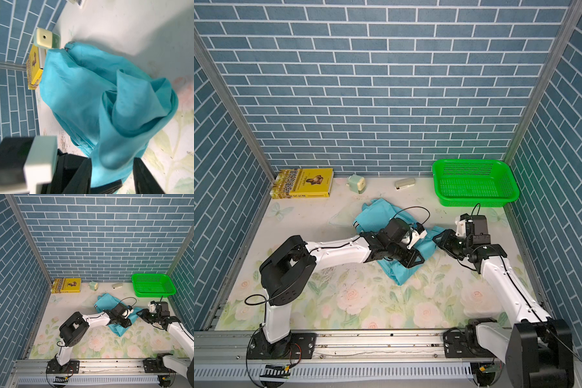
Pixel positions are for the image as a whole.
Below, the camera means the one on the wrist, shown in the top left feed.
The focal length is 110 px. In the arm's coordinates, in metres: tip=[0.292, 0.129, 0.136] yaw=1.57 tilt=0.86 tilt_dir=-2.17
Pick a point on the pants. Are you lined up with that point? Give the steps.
Pants: pixel (78, 92)
Spot straight below the gripper: (161, 130)
Error right in the picture ≈ -0.162 m
Error up in the picture ≈ 0.062 m
Picture right, in the arm's axes = (cos(yaw), sin(yaw)) = (cos(1.57), sin(1.57)) = (0.001, 1.000)
Picture up, in the arm's axes = (-sin(yaw), cos(yaw)) = (-1.000, 0.001)
Move = error right × picture right + error up × picture up = -0.162 × (0.001, 1.000) + 0.062 × (-1.000, 0.001) = (-0.062, -0.162) m
Goal = tip + move = (0.292, 0.129) + (-0.062, -0.162) = (0.230, -0.033) m
Length of the move = √((-0.062)² + (-0.162)²) = 0.173 m
Lined up (within 0.02 m)? 0.173 ≥ 0.02, so no
